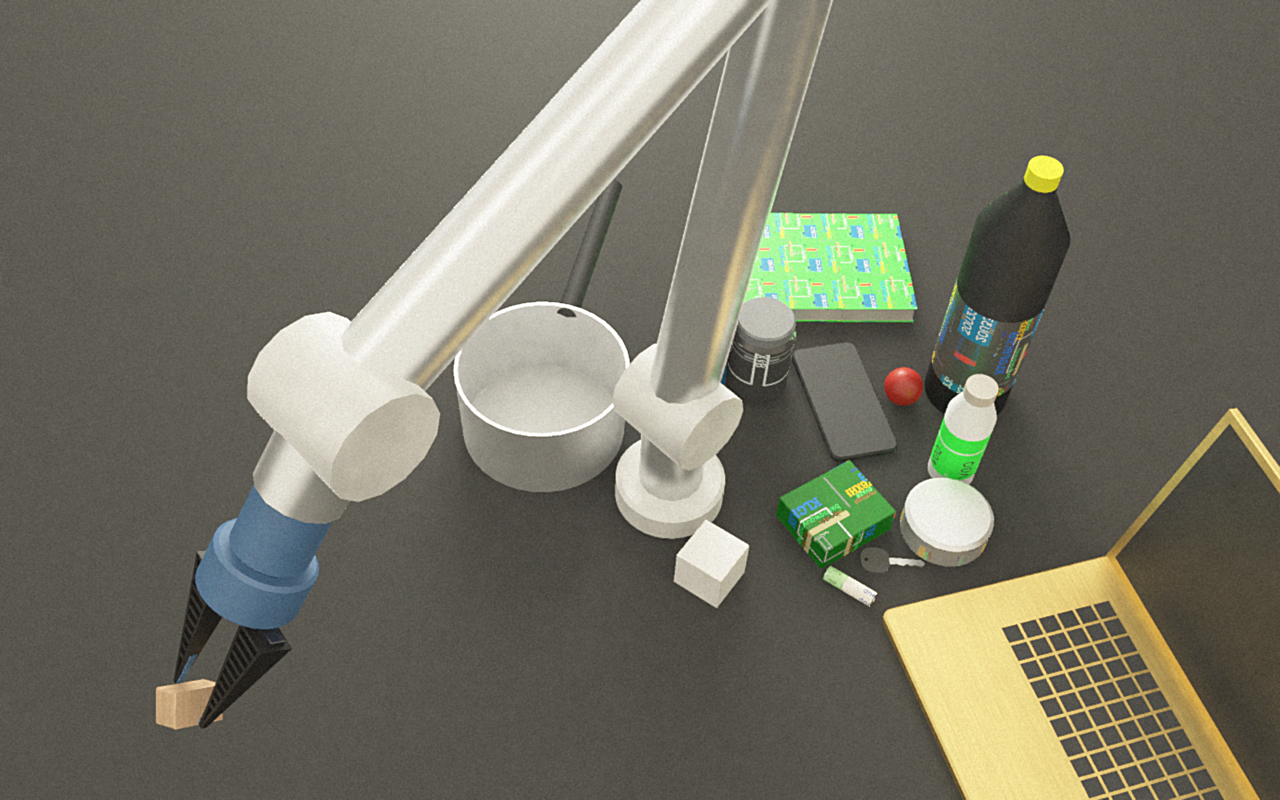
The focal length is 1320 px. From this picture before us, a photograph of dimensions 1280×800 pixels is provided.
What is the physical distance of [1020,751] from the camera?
1141 mm

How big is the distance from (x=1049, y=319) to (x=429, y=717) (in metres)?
0.809

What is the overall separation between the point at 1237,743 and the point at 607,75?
2.599 feet

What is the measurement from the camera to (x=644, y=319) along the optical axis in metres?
1.457

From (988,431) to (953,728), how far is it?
0.935 feet

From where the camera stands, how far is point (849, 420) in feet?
4.487

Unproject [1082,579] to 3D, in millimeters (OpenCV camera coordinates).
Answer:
(420, 170, 1253)

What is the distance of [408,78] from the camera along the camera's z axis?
5.592 ft

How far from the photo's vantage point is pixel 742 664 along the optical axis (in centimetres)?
119.6

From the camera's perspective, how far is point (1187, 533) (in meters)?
1.169

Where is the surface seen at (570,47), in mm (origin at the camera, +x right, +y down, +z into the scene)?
(-93, -469, 1758)

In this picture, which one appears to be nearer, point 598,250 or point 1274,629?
point 1274,629

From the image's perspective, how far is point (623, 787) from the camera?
112.0cm

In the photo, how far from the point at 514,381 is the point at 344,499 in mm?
568

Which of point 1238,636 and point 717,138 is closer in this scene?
point 717,138

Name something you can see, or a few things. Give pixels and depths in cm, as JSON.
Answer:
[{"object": "book", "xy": [835, 268], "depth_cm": 148.7}, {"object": "ball", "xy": [903, 386], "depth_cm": 136.4}]

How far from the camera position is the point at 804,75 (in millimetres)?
943

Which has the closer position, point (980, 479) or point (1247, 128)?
point (980, 479)
